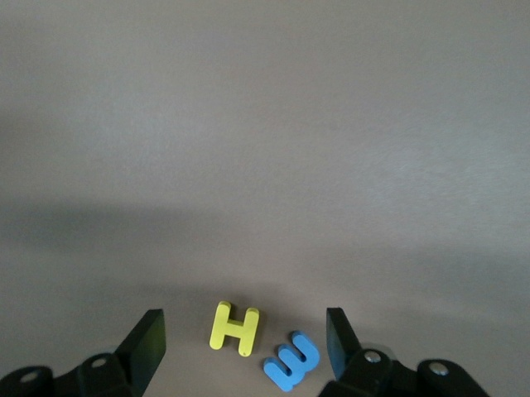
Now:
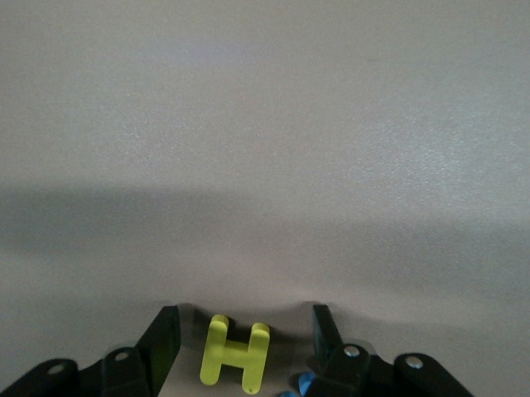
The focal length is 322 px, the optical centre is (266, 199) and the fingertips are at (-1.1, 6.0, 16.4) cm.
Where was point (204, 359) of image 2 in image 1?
[212, 330]
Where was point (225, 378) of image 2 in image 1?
[227, 344]
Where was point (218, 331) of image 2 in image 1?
[223, 311]
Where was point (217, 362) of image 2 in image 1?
[221, 333]
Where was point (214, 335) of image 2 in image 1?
[220, 314]
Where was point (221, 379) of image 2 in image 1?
[224, 345]
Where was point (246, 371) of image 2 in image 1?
[242, 340]
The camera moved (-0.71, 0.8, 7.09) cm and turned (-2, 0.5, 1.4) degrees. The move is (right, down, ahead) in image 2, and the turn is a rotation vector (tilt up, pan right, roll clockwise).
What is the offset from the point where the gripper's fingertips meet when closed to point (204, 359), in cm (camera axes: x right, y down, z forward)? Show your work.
Same point in image 1: (212, 330)
Lens distortion: small
With the camera's turn undone = (212, 330) rotated by (2, -0.5, -1.4) degrees = (213, 319)
Parallax in y = 319 - 359 = -40 px
Pixels from centre = 319 - 199 = 120 px
Depth = (focal length * move down - pixels from centre * move ahead) / parallax = (322 * 0.8 - 120 * 7.09) / (-40) = (257.6 - 850.8) / (-40) = -593.2 / (-40) = 14.8 cm
Right of the camera = (x - centre x) * depth / focal length = (204 - 266) * 14.8 / 322 = -2.8 cm
Down from the camera = (y - centre y) * depth / focal length = (359 - 199) * 14.8 / 322 = 7.4 cm
From the fingertips = (right, down, depth) - fingertips = (-2.8, 7.4, 14.8) - (-1.1, 6.0, 16.4) = (-1.7, 1.4, -1.6) cm
Would closing now pinch that exact spot? maybe
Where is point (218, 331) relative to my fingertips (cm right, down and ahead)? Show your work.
Same point in image 1: (223, 311)
Lens distortion: small
With the camera's turn undone = (223, 311) rotated by (2, -0.5, -1.4) degrees = (223, 300)
Parallax in y = 300 - 331 = -31 px
Pixels from centre = 300 - 199 = 101 px
Depth = (focal length * move down - pixels from centre * move ahead) / parallax = (322 * 0.8 - 101 * 7.09) / (-31) = (257.6 - 716.09) / (-31) = -458.49 / (-31) = 14.8 cm
Right of the camera = (x - centre x) * depth / focal length = (218 - 266) * 14.8 / 322 = -2.2 cm
Down from the camera = (y - centre y) * depth / focal length = (331 - 199) * 14.8 / 322 = 6.1 cm
From the fingertips = (right, down, depth) - fingertips = (-2.2, 6.1, 14.8) - (-1.1, 6.0, 16.4) = (-1.1, 0.1, -1.6) cm
Would closing now pinch that exact spot? yes
